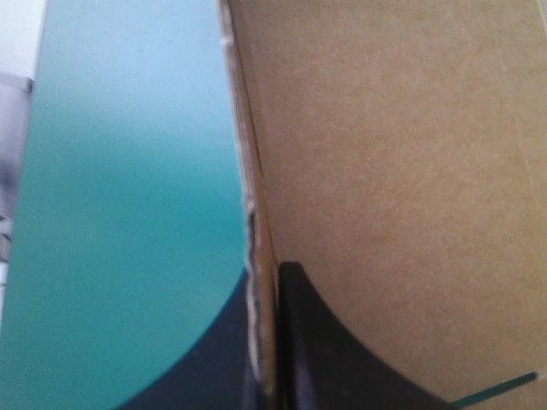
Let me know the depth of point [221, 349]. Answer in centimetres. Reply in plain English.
Along the camera's viewing axis, point [221, 349] is 7.6 cm out.

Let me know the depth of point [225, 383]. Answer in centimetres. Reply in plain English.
Along the camera's viewing axis, point [225, 383] is 6.5 cm out.

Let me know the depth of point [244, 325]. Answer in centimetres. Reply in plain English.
Along the camera's viewing axis, point [244, 325] is 8.4 cm out.

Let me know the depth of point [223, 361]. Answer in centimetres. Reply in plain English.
Along the camera's viewing axis, point [223, 361] is 7.2 cm out.

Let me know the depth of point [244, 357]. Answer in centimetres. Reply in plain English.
Along the camera's viewing axis, point [244, 357] is 7.3 cm out.

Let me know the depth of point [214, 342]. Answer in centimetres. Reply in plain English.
Along the camera's viewing axis, point [214, 342] is 7.8 cm out.

